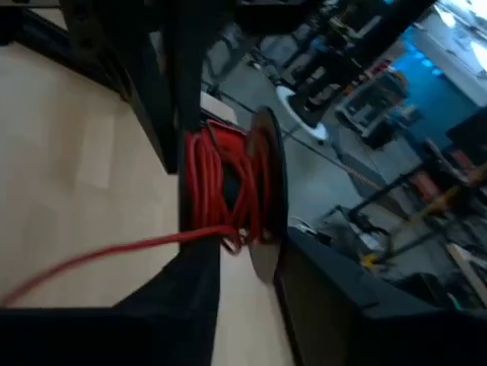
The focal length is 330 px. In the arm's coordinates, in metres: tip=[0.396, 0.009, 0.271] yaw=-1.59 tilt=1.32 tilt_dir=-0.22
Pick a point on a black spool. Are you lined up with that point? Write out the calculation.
Black spool: pixel (263, 188)
Spot straight below the gripper: (251, 240)
Gap right in the picture ≈ -0.004 m
Gap up in the picture ≈ 0.013 m
Picture right, in the arm's axes = (cos(yaw), sin(yaw)) = (cos(-1.59), sin(-1.59)) = (-0.019, -1.000)
Picture up, in the arm's axes = (-sin(yaw), cos(yaw)) = (1.000, -0.019)
Move = gap right × picture right + gap up × picture up = -0.004 × (-0.019, -1.000) + 0.013 × (1.000, -0.019) = (0.013, 0.004) m
Goal = tip + move = (0.396, 0.009) + (0.013, 0.004) = (0.409, 0.013) m
Distance to move = √(0.013² + 0.004²) = 0.014 m
Lined up (within 0.02 m)? 0.014 < 0.02, so yes
